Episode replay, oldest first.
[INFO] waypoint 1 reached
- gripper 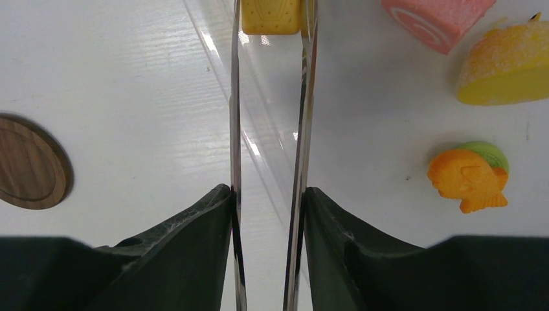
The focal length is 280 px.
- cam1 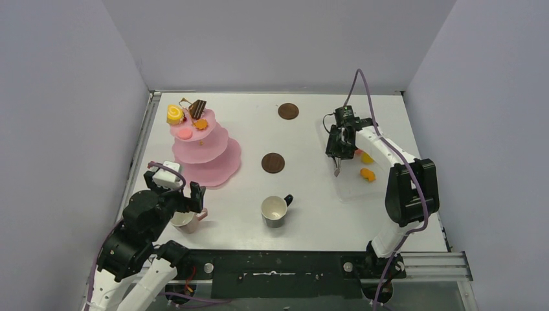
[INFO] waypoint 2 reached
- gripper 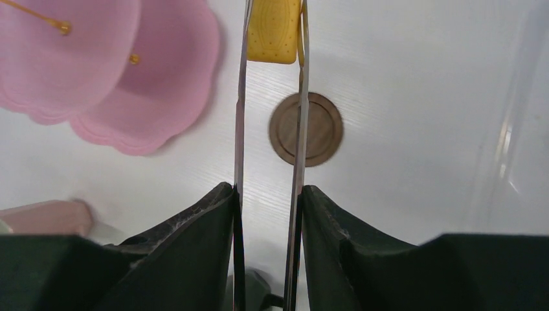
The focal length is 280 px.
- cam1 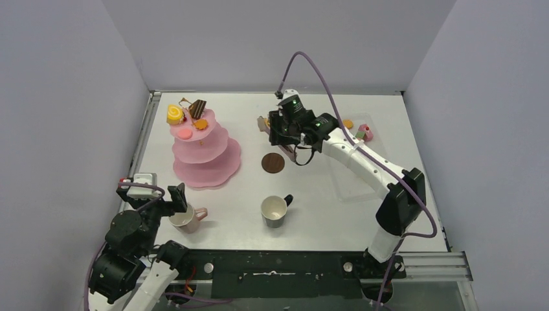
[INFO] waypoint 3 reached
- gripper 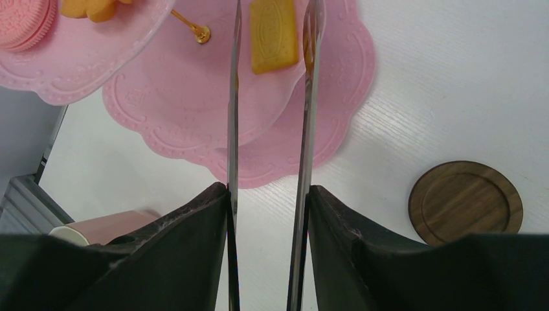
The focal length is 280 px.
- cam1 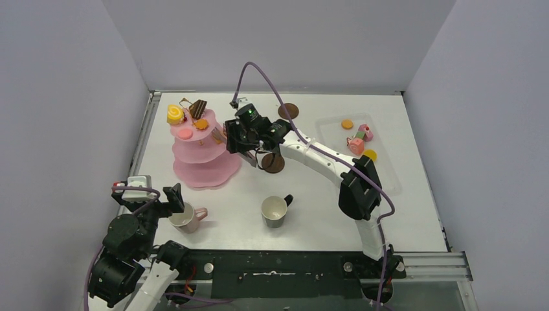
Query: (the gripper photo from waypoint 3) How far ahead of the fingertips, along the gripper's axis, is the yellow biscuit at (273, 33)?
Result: 107 millimeters.
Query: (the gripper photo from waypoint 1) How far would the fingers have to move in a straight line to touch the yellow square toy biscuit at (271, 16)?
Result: 104 millimeters.
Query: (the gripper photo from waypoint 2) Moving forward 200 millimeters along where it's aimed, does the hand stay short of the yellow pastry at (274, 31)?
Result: Nope.
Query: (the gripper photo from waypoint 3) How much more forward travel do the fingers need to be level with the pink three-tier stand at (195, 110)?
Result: 88 millimeters.
